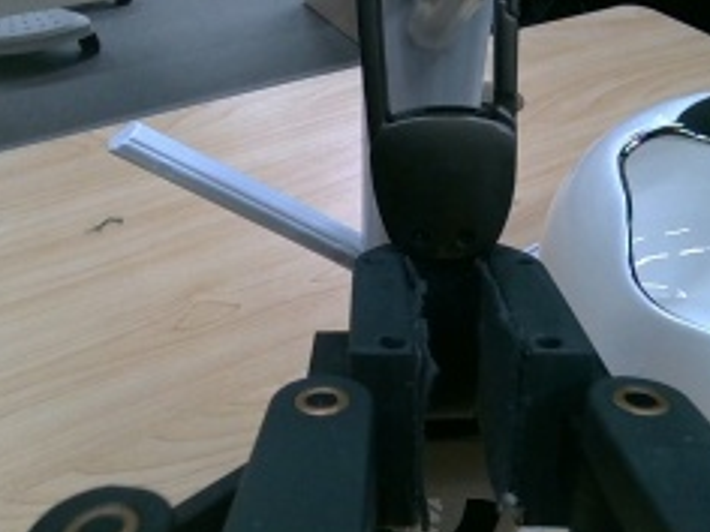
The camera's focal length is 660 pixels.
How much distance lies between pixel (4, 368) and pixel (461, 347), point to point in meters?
0.243 m
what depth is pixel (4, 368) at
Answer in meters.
0.281 m
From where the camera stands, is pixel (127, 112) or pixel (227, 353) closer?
pixel (227, 353)
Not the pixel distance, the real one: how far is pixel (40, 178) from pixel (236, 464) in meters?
0.228 m
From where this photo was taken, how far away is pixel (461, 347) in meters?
0.106 m
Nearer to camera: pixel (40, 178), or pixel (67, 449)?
pixel (67, 449)
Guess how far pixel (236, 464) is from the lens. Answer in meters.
0.250 m
